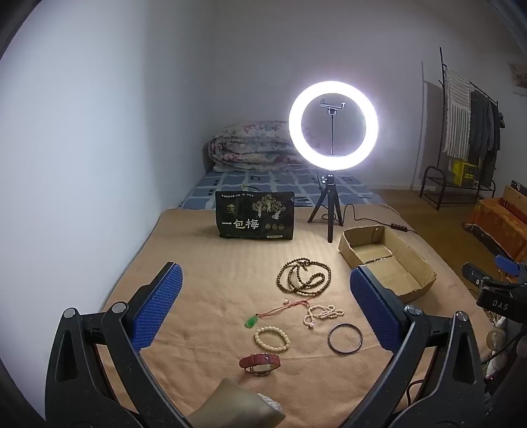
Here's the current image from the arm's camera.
Prompt: In the real world, how wide is the black snack bag located at x=255, y=216 (inches)? Format: JSON
Response: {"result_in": 5.6}

Prompt: Q: distance between the black snack bag located at x=255, y=216 and the red-strap watch located at x=260, y=363 (inches)? Format: JSON
Response: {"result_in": 16.4}

Prompt: What's the physical length of the black snack bag located at x=255, y=216 (inches)? Format: JSON
Response: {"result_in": 9.2}

Prompt: Seen from the camera, which is farther off, the black snack bag located at x=255, y=216 or the red-strap watch located at x=260, y=363? Format: JSON
Response: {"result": "black snack bag"}

Prompt: Let me know the depth of the tripod located at x=333, y=132. Answer in inches. Format: JSON
Response: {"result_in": 20.4}

Prompt: Which lies at the greater depth: the green pendant located at x=252, y=322 or the empty cardboard box located at x=408, y=260? Format: JSON
Response: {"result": "empty cardboard box"}

